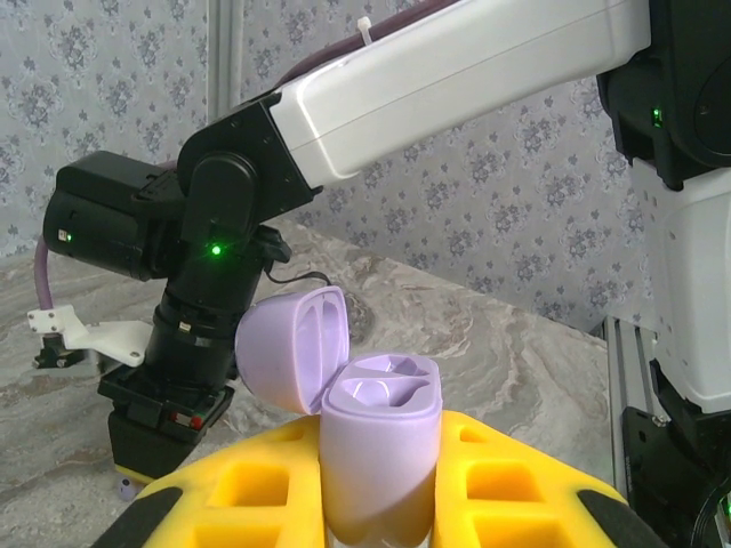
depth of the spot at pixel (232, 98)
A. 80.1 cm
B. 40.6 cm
A
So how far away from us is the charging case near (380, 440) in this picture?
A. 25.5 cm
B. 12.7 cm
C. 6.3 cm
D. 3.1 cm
C
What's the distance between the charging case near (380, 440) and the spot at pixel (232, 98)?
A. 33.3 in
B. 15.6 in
A
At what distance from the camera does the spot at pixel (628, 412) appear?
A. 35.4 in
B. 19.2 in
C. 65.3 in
B
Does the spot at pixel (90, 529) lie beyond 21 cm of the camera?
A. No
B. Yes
B
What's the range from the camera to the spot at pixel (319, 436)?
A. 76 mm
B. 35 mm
A
